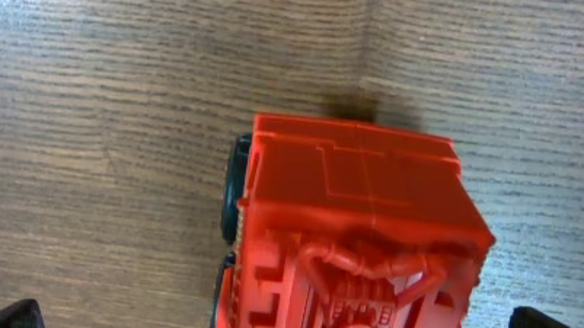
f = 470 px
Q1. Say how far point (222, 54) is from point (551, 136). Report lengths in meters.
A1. about 0.104 meters

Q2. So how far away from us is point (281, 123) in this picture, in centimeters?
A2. about 11.4 centimeters

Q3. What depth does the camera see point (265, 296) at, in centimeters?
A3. about 9.1 centimeters

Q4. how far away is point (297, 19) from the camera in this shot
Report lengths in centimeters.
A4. about 13.4 centimeters

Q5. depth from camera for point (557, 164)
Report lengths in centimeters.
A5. about 15.1 centimeters

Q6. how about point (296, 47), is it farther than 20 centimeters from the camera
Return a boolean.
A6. false

